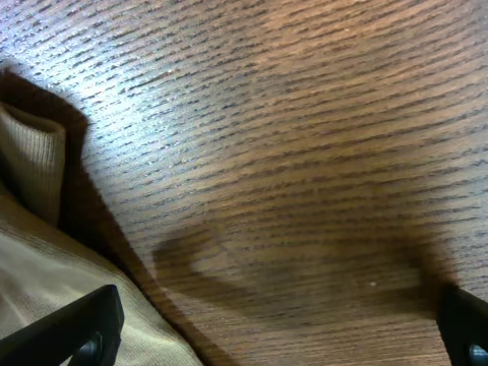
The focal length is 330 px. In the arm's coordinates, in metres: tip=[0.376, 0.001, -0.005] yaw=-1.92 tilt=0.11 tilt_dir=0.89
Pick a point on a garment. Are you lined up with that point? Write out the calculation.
Garment: at (32, 269)
Where the gripper would land: (289, 288)
Gap right in the image ≈ -0.080 m
Gap up in the image ≈ 0.004 m
Image right, in the arm's axes = (cos(yaw), sin(yaw)) = (cos(-1.92), sin(-1.92)) = (-0.342, -0.940)
Image up, in the arm's axes = (-sin(yaw), cos(yaw)) = (0.940, -0.342)
Move = gap right × image right + gap up × image up = -0.080 × (-0.342, -0.940) + 0.004 × (0.940, -0.342) = (0.031, 0.074) m
Goal = tip + move = (0.376, 0.001) + (0.031, 0.074) = (0.407, 0.075) m
Length of the move = √(0.031² + 0.074²) = 0.080 m
Lined up (within 0.02 m)? 0.080 ≥ 0.02, so no
